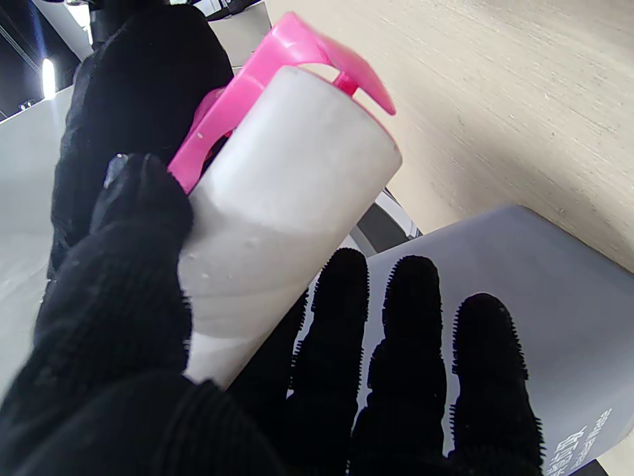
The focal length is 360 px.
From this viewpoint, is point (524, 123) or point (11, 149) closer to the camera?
point (524, 123)

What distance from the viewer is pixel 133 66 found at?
0.14 metres

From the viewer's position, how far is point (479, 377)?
0.11 meters

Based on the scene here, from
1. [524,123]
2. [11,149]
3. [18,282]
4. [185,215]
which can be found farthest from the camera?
[11,149]

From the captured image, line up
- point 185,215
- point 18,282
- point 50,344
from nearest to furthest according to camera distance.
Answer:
1. point 50,344
2. point 185,215
3. point 18,282

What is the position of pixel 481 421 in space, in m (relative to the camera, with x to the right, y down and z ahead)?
(0.046, 0.051, 0.102)

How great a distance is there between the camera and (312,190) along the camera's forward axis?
0.09 m

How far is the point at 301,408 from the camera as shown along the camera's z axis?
0.11 meters

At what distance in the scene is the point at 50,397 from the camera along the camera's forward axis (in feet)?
0.15

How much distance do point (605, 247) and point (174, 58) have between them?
0.890 feet

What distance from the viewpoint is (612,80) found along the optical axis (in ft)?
0.61

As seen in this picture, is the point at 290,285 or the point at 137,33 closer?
the point at 290,285

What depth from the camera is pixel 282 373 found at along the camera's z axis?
0.12 meters

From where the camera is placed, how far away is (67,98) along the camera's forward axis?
833 mm

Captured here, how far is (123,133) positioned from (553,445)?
0.28 meters

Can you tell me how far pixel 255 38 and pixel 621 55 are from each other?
0.85 meters

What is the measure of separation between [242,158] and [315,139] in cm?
1.9

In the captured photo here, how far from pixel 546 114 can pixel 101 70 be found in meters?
0.25

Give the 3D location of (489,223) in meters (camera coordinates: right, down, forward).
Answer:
(0.132, -0.011, 0.287)

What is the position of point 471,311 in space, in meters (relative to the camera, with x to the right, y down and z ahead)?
(0.050, 0.024, 0.119)

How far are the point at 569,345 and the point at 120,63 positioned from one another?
267mm

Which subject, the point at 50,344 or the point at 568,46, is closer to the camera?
the point at 50,344

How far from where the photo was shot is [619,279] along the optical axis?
22.6 centimetres
